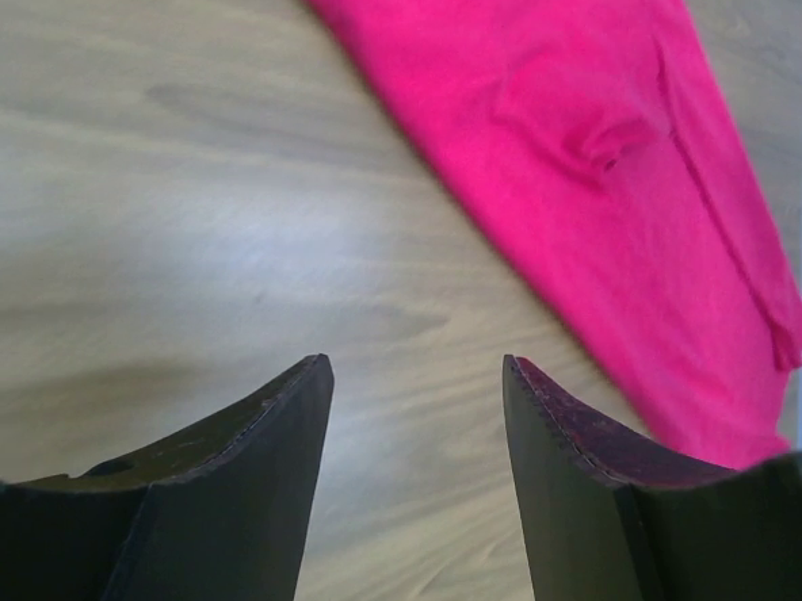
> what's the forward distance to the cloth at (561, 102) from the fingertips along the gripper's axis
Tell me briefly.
Looks like 18.0 cm.
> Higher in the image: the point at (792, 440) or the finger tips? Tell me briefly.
In the image, the finger tips appear higher than the point at (792, 440).
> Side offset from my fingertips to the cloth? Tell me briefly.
My estimate is 7.2 cm to the right.
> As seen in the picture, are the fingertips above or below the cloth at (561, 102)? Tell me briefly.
In the picture, the fingertips are below the cloth at (561, 102).
